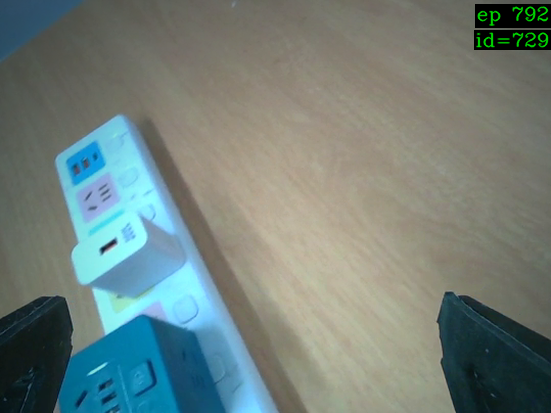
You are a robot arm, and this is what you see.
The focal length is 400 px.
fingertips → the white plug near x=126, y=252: 0.161 meters.
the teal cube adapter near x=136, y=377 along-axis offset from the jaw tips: 0.058 meters.
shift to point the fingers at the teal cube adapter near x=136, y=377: Left by 0.056 meters, then down by 0.099 meters.
